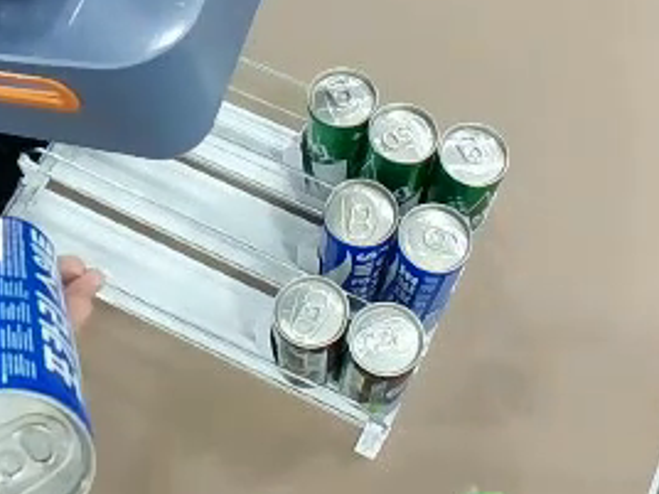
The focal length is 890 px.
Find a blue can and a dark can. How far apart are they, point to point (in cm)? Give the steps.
Blue can: at (436, 234), depth: about 58.6 cm
Dark can: at (387, 340), depth: about 57.7 cm
Difference in the image plane: about 7.8 cm
Depth difference = 58.6 - 57.7 = 0.9 cm
Distance = sqrt(difference in the image plane^2 + depth difference^2) = sqrt(7.8^2 + 0.9^2) = 7.9 cm
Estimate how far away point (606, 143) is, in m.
0.764
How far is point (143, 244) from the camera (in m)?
0.747
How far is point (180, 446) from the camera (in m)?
0.683
